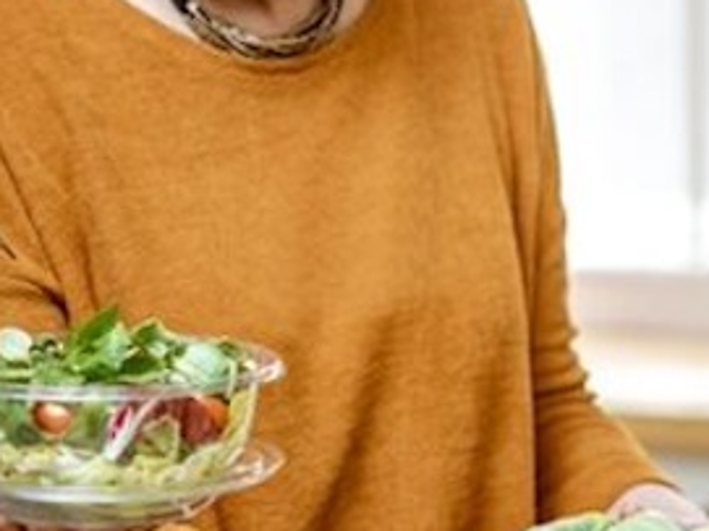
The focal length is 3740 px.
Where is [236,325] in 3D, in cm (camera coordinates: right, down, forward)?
(-9, 5, 284)

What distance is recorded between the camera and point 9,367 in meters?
2.35

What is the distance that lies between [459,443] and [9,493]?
72cm

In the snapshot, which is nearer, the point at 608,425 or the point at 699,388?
the point at 608,425

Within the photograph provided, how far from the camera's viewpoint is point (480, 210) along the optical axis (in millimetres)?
2999

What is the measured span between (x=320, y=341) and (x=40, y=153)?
0.86 feet

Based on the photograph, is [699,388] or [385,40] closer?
[385,40]

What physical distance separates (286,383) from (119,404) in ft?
1.94

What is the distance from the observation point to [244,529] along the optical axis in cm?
284

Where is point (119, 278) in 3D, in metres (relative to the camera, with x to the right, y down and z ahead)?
(-0.18, 0.01, 2.81)

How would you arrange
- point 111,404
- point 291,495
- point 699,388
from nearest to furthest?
point 111,404
point 291,495
point 699,388

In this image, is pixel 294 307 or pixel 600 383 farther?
pixel 600 383

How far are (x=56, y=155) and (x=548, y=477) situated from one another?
53 cm

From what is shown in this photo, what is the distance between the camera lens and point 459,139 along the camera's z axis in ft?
9.91

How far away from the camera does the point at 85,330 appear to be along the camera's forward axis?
236cm

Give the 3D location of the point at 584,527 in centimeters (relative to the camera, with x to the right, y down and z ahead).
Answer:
(16, 18, 257)

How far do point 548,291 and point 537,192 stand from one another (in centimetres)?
9

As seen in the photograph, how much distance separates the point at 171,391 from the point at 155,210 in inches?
22.0

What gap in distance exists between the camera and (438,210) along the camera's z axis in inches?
117

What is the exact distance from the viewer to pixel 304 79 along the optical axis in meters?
2.96

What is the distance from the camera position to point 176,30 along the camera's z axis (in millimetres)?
2901

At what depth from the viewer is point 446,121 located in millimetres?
3023

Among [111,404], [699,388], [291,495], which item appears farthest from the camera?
[699,388]
